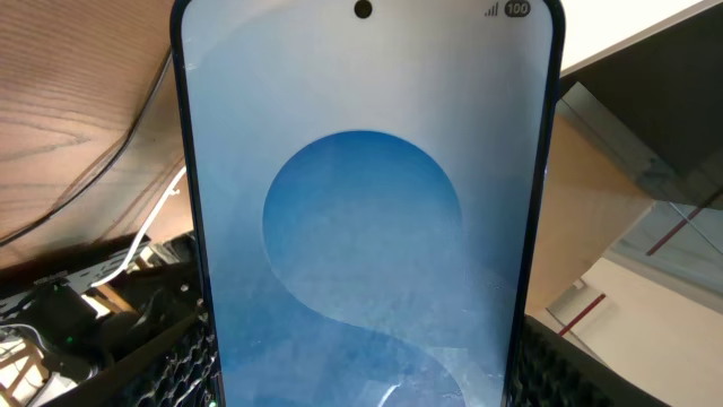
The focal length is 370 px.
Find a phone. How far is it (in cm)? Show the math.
Pixel: (367, 105)
Endpoints: (192, 203), (539, 203)
Apparent size = 539 - 192 = 347 px
Real size: about 7.5 cm
Distance = focal length * real size / apparent size = 370 * 7.5 / 347 = 8.0 cm
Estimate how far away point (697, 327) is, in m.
1.933
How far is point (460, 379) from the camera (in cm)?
9.0
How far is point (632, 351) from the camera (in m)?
2.200
